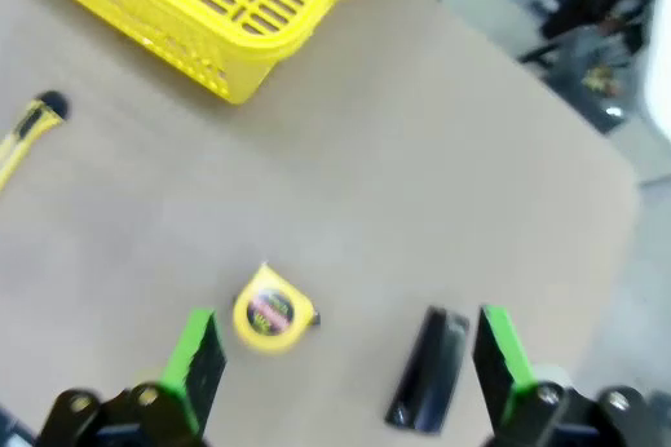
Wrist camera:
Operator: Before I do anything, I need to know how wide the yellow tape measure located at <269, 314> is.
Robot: approx. 6.0cm
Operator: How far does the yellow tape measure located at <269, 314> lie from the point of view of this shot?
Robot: approx. 36.2cm
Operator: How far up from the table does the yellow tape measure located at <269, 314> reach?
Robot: approx. 2.1cm
